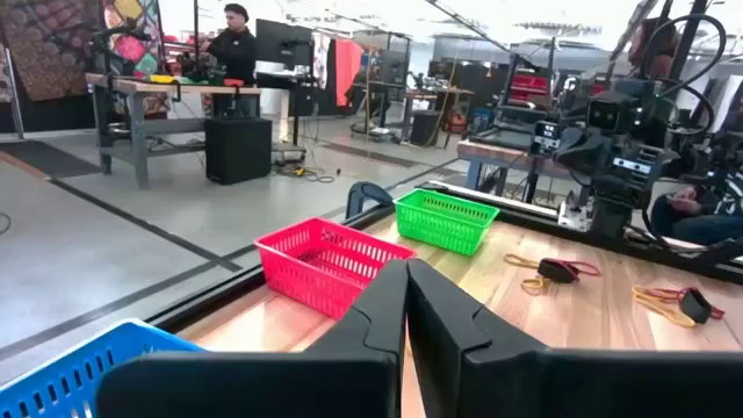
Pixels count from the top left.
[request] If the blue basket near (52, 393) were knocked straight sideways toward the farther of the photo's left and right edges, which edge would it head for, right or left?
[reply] right
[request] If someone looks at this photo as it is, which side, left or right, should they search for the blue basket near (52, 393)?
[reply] left
